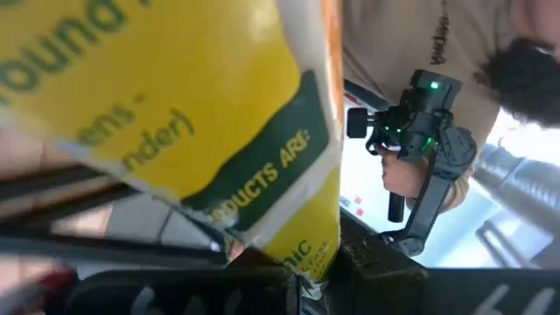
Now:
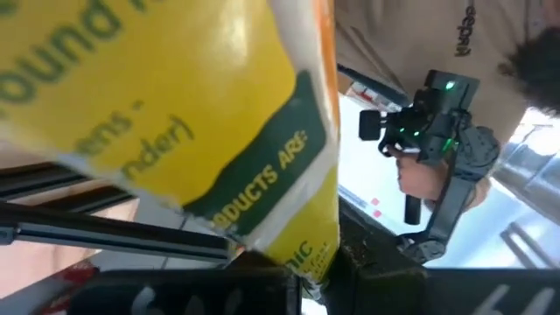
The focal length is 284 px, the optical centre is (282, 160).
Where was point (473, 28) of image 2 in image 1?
[447, 38]
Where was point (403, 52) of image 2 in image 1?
[382, 58]
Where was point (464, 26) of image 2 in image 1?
[438, 36]
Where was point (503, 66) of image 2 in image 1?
[476, 74]
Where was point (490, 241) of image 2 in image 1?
[464, 239]
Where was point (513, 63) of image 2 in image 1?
[485, 72]
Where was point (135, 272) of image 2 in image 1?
on the gripper
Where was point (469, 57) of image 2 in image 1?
[444, 65]
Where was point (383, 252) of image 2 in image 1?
on the gripper
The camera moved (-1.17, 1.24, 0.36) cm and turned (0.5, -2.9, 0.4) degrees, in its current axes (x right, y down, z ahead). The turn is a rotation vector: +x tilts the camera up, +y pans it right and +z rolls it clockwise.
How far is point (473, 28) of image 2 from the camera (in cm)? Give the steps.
Same point in image 1: (447, 38)
Lens distortion: small
With the camera's turn undone = (447, 38) rotated by (-0.5, 2.9, -0.4) degrees = (465, 36)
Disparity in x = 465 - 473 = -8 px, too small to triangulate
Depth ≈ 49.5 cm
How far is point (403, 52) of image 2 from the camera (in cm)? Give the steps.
Same point in image 1: (382, 58)
Lens distortion: small
With the camera's turn undone = (382, 58) rotated by (-0.5, 2.9, -0.4) degrees = (397, 58)
Disparity in x = 397 - 403 = -6 px, too small to triangulate
Depth ≈ 56.9 cm
